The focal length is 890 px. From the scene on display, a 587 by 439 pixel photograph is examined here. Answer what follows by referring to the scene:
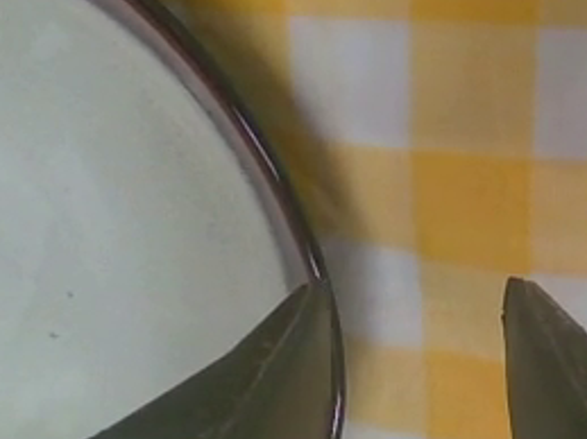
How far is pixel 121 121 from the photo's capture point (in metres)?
0.197

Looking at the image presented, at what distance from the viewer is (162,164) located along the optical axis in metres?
0.198

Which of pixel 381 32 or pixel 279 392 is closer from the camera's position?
pixel 279 392

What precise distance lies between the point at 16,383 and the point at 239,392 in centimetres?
16.7

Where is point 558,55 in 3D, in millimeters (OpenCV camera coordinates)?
(50, -31, 160)

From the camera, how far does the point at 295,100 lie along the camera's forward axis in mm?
186

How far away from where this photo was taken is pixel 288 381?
4.08 inches

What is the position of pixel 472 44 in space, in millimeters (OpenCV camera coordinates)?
(34, -34, 166)

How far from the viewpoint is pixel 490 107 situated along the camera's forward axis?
170 mm

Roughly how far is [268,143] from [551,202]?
0.191 ft

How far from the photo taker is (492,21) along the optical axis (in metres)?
0.163

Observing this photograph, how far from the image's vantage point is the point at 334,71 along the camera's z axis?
18.0 centimetres

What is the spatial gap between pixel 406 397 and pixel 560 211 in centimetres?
6.3

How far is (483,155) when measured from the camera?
0.175 metres

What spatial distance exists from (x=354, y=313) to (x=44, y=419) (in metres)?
0.097

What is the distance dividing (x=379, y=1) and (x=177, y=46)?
4.1 centimetres

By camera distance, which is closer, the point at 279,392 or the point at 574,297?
the point at 279,392

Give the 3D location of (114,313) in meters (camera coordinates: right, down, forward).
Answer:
(-0.042, 0.023, 0.223)

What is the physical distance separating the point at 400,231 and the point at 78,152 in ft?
0.243

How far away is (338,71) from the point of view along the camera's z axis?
0.589 ft
